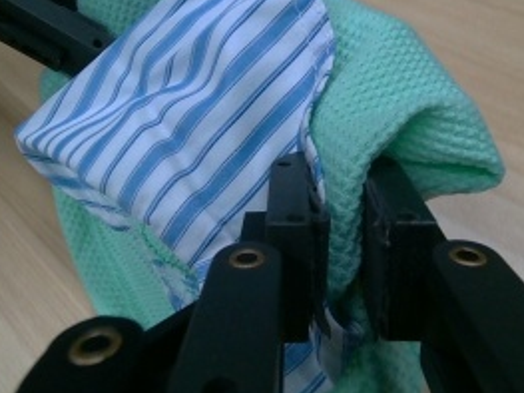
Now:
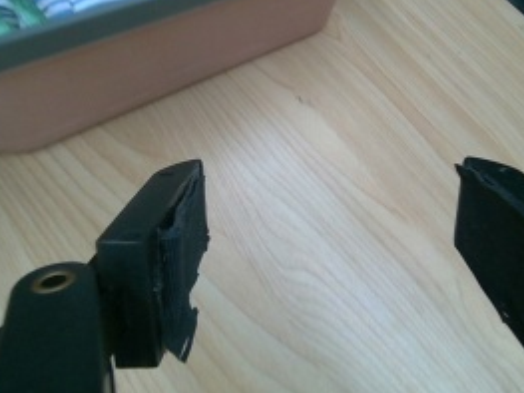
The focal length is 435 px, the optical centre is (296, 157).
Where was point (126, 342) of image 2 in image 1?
on the gripper
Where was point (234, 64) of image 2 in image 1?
out of view
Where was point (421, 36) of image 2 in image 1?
out of view
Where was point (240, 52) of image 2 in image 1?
out of view
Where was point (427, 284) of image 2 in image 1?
out of view
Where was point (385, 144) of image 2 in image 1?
out of view
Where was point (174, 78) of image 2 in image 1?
out of view
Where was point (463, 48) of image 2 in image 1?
out of view
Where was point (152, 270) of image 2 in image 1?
on the gripper
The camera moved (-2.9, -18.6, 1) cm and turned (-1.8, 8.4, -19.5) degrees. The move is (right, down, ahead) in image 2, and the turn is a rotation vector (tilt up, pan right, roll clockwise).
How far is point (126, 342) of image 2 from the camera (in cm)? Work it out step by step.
Match in image 1: it moves with the camera, so can't triangulate
Estimated depth ≈ 6.9 cm
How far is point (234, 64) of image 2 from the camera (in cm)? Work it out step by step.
Match in image 1: out of view, so can't triangulate
Estimated depth ≈ 29.1 cm
